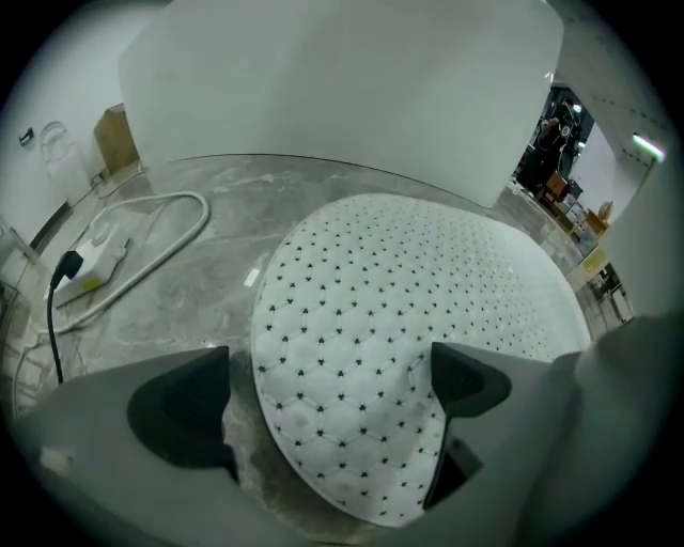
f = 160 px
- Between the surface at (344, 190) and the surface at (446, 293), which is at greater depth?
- Of the surface at (344, 190) and the surface at (446, 293), the camera is farther from the surface at (344, 190).
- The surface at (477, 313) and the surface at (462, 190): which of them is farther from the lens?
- Measured from the camera, the farther of the surface at (477, 313) and the surface at (462, 190) is the surface at (462, 190).
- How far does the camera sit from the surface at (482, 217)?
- In this image, the depth of the surface at (482, 217) is roughly 26.5cm.
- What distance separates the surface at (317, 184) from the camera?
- Along the camera's viewing axis, the surface at (317, 184) is 24.6cm out.
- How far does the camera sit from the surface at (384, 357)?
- The distance between the lens and the surface at (384, 357) is 9.8cm.
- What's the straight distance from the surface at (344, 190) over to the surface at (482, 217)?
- The 3D distance between the surface at (344, 190) and the surface at (482, 217) comes to 29.6cm.
